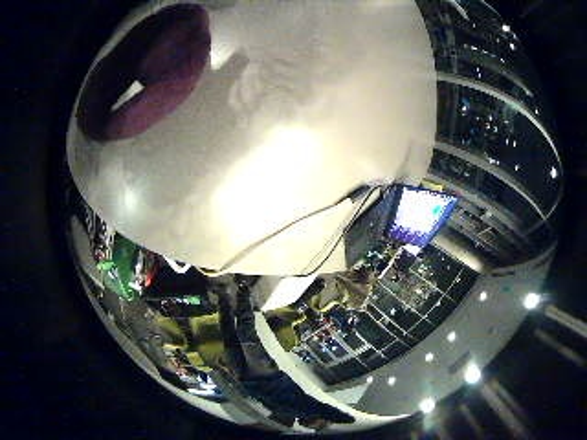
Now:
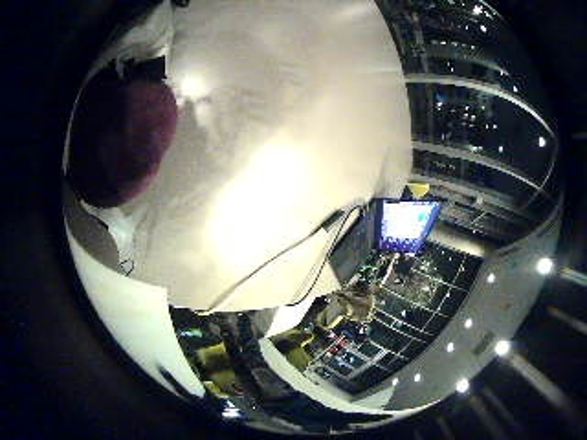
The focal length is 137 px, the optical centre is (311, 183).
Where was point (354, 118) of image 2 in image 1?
[390, 98]
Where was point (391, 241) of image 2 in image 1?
[402, 230]
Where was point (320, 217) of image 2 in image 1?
[347, 186]
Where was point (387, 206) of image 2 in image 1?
[407, 192]
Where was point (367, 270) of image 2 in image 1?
[373, 257]
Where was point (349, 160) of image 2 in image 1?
[381, 137]
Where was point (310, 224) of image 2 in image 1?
[338, 192]
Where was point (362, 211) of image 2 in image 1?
[383, 193]
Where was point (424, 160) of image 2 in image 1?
[441, 161]
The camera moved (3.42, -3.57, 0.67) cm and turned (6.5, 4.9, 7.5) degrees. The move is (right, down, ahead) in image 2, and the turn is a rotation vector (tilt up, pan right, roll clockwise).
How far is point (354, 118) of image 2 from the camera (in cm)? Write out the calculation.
Match in image 1: (390, 98)
Lens distortion: too large to triangulate
Depth ≈ 26.5 cm
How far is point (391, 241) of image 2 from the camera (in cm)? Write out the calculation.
Match in image 1: (402, 230)
Lens distortion: too large to triangulate
Depth ≈ 52.9 cm
